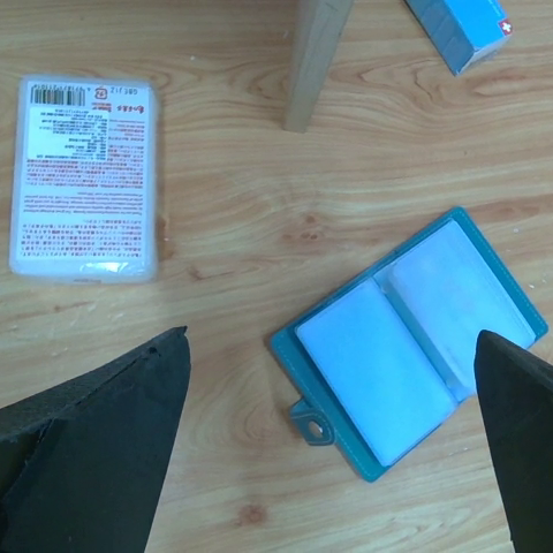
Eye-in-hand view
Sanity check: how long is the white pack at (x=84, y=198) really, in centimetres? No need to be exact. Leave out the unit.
11

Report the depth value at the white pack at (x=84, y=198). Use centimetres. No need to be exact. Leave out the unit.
26

